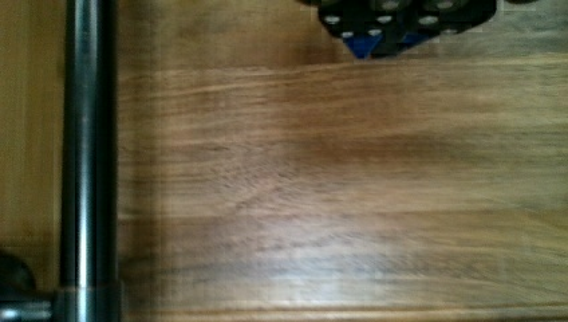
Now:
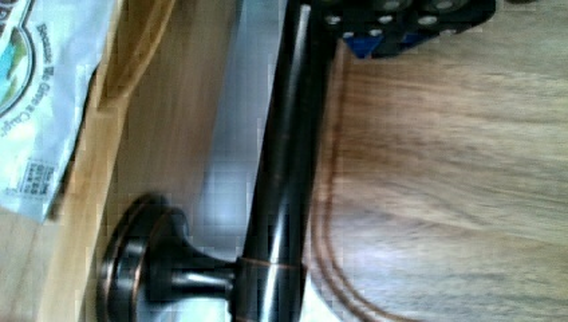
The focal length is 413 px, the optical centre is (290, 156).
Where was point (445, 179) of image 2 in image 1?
hidden
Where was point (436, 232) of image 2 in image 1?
hidden
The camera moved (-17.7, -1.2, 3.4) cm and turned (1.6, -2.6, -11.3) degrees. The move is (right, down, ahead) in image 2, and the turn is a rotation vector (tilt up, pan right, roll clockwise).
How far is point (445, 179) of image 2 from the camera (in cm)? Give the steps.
Same point in image 1: hidden, so can't triangulate
Depth by eye ~ 21.1 cm
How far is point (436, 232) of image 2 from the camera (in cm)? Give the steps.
Same point in image 1: hidden, so can't triangulate
Depth by eye ~ 20.6 cm
